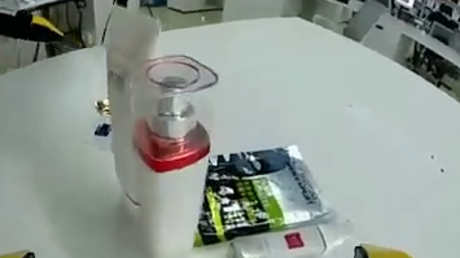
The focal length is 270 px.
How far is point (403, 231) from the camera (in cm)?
24.1
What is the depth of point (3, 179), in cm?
26.3
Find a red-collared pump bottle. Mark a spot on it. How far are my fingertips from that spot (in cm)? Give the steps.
Where the fingertips would meet: at (216, 244), depth ~ 12.8 cm
Red-collared pump bottle: at (170, 138), depth ~ 14.0 cm
Forward = object depth - fingertip depth = 14.0 - 12.8 = 1.2 cm
Right of the fingertips ~ -2.3 cm
Down from the fingertips ~ -5.3 cm
Distance = sqrt(forward**2 + right**2 + down**2) = sqrt(1.2**2 + (-2.3)**2 + (-5.3)**2) = 5.9 cm
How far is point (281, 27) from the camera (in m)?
0.849
